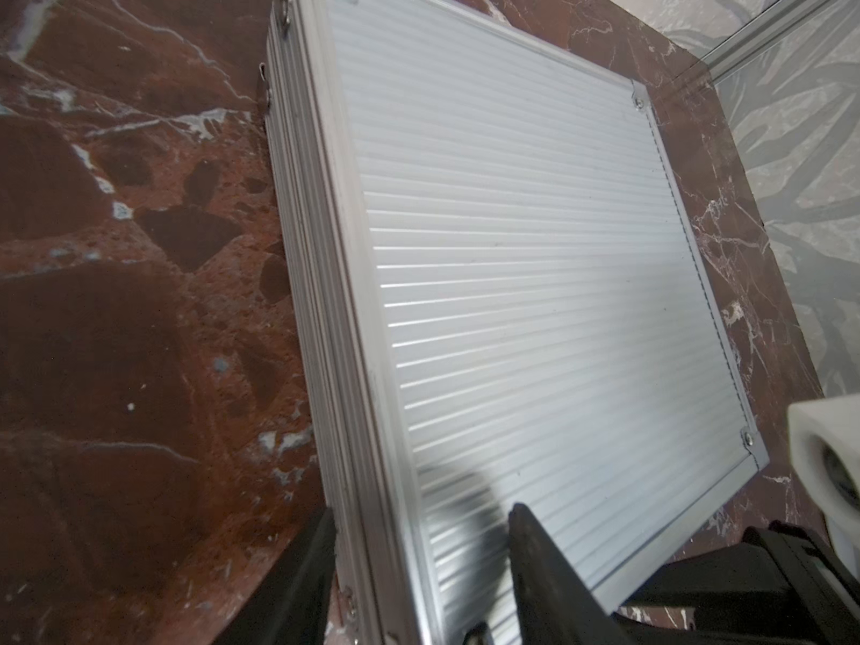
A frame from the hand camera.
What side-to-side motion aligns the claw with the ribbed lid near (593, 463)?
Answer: 5.8 cm to the right
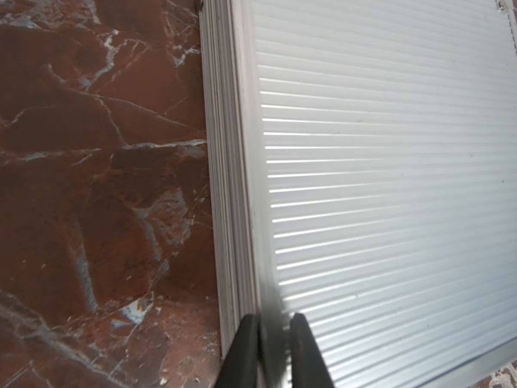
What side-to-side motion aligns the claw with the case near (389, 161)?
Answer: 5.3 cm to the right
